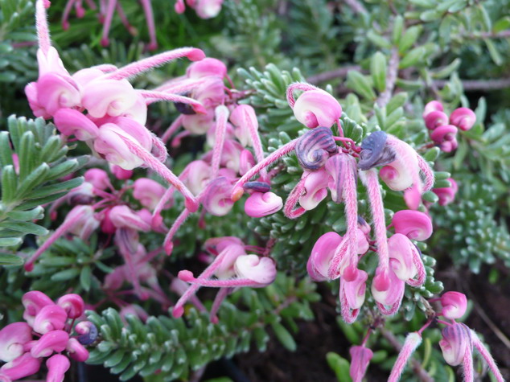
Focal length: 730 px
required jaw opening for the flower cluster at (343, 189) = 32 millimetres
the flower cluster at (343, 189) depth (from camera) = 115 millimetres
